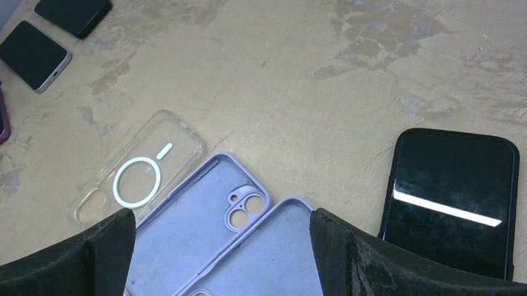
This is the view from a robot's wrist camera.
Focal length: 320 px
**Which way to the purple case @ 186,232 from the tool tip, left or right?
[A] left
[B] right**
A

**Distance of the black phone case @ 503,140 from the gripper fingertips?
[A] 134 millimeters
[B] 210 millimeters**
B

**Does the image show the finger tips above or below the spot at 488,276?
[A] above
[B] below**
A

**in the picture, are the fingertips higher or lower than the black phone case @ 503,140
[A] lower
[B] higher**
A

